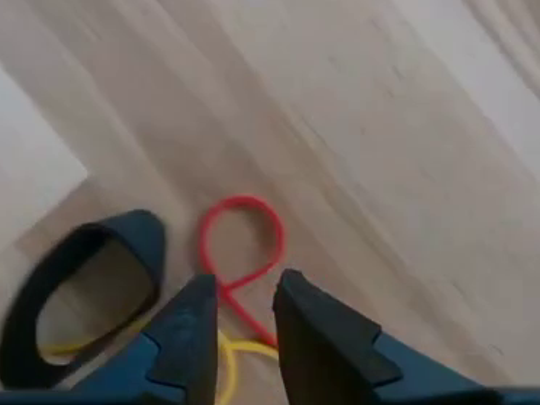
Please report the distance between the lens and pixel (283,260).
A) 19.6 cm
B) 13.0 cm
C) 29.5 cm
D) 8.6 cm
B) 13.0 cm
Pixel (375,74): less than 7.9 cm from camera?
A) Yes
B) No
B) No
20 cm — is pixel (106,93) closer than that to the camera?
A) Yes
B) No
A) Yes
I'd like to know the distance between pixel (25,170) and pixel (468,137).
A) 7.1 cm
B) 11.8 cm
B) 11.8 cm
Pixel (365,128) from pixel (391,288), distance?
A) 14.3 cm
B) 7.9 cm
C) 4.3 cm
C) 4.3 cm
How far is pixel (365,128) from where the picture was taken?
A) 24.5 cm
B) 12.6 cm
B) 12.6 cm
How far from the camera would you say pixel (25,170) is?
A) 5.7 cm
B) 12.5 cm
B) 12.5 cm
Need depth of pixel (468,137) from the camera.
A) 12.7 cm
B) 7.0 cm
A) 12.7 cm
